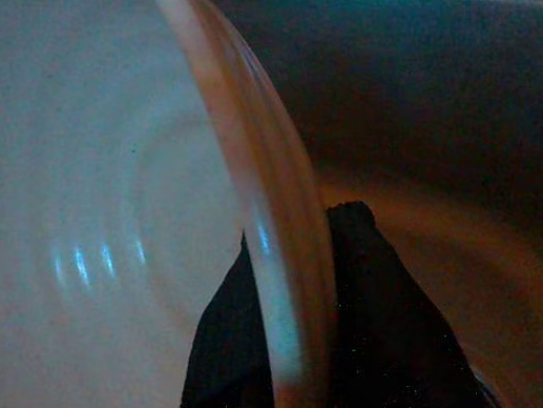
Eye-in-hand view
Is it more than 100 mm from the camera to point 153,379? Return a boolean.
True

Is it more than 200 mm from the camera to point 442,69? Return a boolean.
True

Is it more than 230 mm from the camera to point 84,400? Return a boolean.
False

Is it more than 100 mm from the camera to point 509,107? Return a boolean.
True

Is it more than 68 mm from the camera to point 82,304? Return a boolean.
True

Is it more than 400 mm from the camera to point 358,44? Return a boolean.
False

